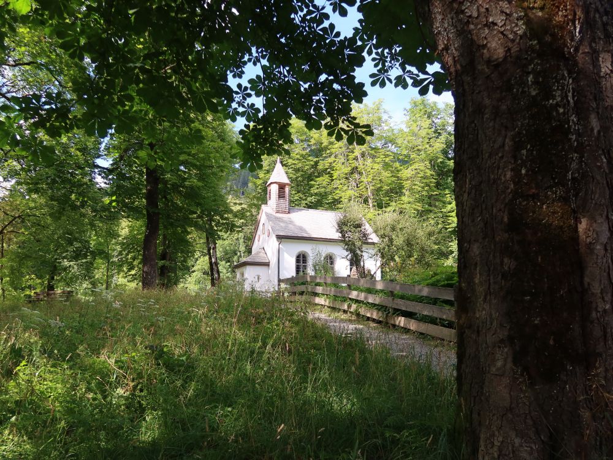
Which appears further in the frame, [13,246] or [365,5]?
[13,246]

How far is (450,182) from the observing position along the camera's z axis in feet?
108

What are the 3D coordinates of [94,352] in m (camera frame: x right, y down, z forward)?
(-2.23, 1.29, 3.71)

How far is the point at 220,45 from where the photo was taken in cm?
448

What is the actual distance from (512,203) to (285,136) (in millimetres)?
3877

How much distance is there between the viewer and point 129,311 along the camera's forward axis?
5.44 meters

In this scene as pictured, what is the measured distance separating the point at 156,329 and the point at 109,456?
257cm

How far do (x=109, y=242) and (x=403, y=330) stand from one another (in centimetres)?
1693

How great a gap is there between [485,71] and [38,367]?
4.33 m

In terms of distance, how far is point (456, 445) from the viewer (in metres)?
1.99

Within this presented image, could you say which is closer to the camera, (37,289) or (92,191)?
(92,191)

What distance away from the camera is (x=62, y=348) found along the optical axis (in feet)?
12.3

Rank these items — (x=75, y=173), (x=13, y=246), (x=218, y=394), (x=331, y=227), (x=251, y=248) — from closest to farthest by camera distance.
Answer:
(x=218, y=394), (x=75, y=173), (x=13, y=246), (x=331, y=227), (x=251, y=248)

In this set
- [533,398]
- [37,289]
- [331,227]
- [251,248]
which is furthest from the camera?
[251,248]

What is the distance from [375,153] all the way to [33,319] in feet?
103

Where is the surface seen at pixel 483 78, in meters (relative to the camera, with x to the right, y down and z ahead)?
(0.88, -0.75, 1.76)

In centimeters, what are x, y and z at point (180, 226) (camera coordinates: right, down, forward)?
(-527, -17, 1477)

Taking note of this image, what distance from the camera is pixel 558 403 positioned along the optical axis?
5.10 ft

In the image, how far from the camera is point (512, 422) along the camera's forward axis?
1.62 metres

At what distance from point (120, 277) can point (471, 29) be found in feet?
84.0

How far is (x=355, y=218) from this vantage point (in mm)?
20188

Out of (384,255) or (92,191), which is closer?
(92,191)

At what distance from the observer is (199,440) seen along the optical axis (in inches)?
90.0
